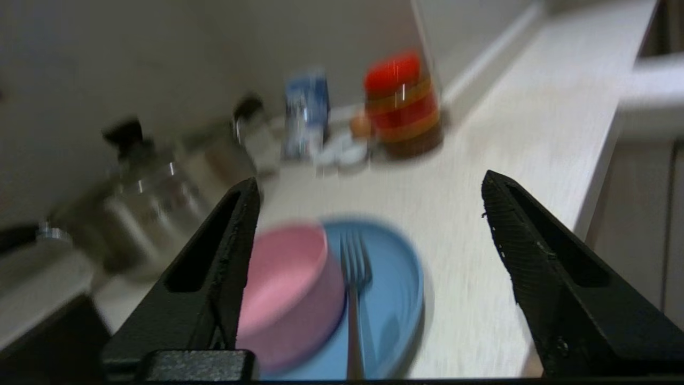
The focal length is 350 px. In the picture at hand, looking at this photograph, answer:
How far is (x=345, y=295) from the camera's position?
0.27 meters

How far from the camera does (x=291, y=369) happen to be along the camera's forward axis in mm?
239

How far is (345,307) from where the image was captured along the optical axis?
0.27 meters

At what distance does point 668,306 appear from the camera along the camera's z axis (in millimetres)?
520

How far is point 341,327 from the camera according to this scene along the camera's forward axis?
0.25 meters

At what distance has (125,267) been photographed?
42.1 centimetres

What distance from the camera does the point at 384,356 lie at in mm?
218

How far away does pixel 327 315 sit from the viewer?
24.6 cm
